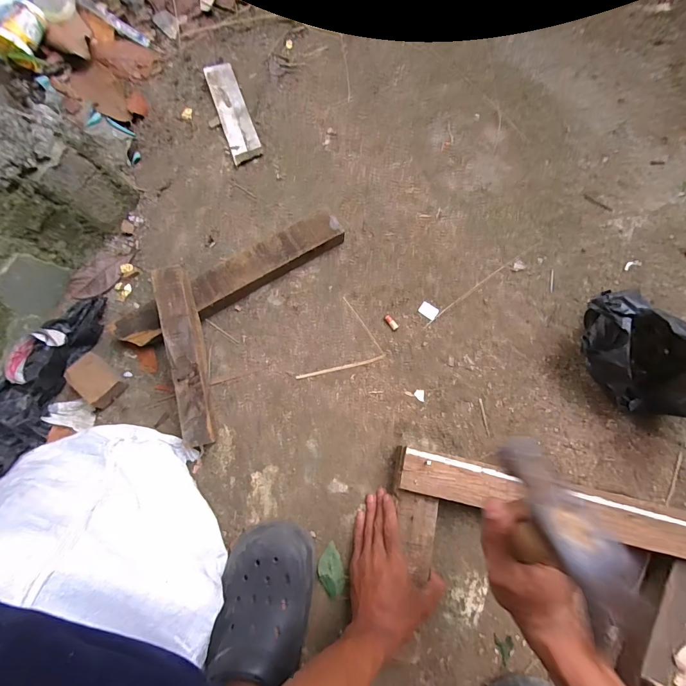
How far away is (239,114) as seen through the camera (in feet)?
2.29

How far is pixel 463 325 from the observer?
1.983 feet

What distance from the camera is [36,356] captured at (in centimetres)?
57.9

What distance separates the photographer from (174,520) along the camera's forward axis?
476mm

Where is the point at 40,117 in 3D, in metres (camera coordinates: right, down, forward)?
(-0.421, -0.314, 0.506)

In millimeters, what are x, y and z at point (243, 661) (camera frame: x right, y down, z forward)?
(-114, 364, 416)

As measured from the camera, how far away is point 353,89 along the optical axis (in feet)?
2.37

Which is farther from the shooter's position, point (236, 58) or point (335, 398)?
point (236, 58)

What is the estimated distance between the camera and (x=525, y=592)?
0.30 metres

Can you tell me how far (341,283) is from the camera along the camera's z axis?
62.5 centimetres

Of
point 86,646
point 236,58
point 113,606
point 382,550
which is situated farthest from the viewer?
point 236,58

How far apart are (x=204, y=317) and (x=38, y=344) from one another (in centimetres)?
26.3

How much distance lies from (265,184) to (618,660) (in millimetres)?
892

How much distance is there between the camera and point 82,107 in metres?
0.70

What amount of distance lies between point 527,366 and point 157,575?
585 mm

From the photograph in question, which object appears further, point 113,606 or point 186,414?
point 186,414

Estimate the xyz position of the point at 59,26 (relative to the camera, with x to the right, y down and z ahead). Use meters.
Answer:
(-0.543, -0.606, 0.698)

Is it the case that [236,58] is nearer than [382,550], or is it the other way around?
[382,550]

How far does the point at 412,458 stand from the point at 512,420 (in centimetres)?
18.8

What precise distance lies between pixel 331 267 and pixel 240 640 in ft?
1.75

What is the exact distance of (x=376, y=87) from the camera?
28.74 inches

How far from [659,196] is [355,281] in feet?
1.92

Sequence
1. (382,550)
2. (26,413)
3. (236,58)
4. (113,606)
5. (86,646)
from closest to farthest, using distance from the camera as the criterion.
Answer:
1. (86,646)
2. (113,606)
3. (382,550)
4. (26,413)
5. (236,58)
